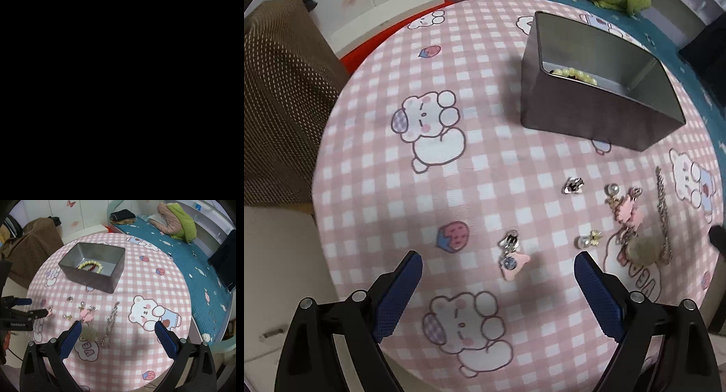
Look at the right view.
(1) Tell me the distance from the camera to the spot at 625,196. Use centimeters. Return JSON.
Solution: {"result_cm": 16.2}
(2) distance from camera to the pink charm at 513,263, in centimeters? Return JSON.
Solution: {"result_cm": 14.7}
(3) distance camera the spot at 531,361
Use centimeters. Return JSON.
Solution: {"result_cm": 12.9}
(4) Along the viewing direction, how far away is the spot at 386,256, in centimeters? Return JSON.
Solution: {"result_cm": 14.5}
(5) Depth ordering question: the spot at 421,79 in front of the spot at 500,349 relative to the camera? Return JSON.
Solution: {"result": false}
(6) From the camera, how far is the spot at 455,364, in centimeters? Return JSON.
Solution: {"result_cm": 12.7}
